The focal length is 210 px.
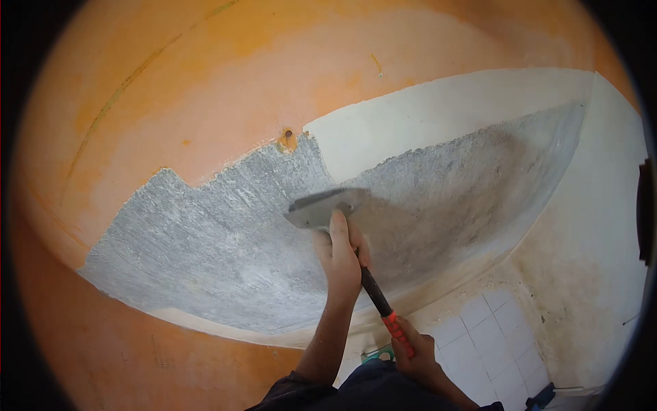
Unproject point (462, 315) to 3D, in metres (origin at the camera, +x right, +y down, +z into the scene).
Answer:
(1.252, 0.993, 1.563)

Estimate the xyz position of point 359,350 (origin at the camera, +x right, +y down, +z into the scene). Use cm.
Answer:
(23.6, 122.4, 156.9)

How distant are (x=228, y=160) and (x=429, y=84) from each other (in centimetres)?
25.5

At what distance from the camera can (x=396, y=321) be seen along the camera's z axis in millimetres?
279

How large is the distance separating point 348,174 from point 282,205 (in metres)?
0.101

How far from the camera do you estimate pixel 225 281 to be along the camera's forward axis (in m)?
0.401

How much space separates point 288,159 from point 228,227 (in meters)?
0.144

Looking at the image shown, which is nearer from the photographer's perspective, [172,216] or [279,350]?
[172,216]

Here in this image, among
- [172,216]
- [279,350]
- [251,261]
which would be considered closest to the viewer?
[172,216]

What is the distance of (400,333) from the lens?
0.927 ft

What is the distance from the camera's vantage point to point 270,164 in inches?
9.27

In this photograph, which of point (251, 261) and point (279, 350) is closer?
point (251, 261)

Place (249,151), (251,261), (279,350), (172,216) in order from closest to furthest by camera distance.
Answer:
(249,151)
(172,216)
(251,261)
(279,350)

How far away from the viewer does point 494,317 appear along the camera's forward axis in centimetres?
142.9

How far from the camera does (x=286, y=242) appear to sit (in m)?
0.355

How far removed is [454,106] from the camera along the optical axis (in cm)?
23.1

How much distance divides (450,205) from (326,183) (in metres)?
0.304

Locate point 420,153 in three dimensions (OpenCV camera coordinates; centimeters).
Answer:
(13.0, -8.7, 28.3)

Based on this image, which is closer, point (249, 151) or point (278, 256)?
point (249, 151)

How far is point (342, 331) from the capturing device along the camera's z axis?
0.308m

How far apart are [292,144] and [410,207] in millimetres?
255

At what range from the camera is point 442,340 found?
1.462 meters

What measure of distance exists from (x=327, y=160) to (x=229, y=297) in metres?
0.438
